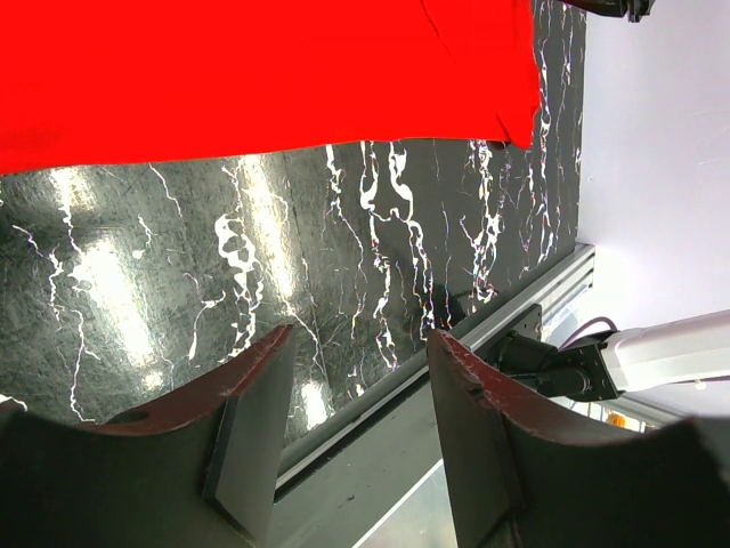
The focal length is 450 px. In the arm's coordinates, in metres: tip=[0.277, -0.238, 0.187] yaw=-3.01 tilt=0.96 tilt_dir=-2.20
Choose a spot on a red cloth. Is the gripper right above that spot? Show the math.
Red cloth: pixel (130, 80)
Where the gripper would land: (161, 260)
Offset right in the image ≈ -0.011 m
Offset up in the image ≈ 0.100 m
Image right, in the arm's axes = (cos(yaw), sin(yaw)) = (cos(-3.01), sin(-3.01)) = (-0.991, -0.131)
Image up, in the arm's axes = (-sin(yaw), cos(yaw)) = (0.131, -0.991)
Move = offset right × image right + offset up × image up = -0.011 × (-0.991, -0.131) + 0.100 × (0.131, -0.991) = (0.024, -0.098) m
Target = tip + move = (0.277, -0.238) + (0.024, -0.098) = (0.301, -0.336) m
Length of the move = √(0.024² + (-0.098)²) = 0.101 m
Lined up (within 0.02 m)? 0.101 ≥ 0.02, so no
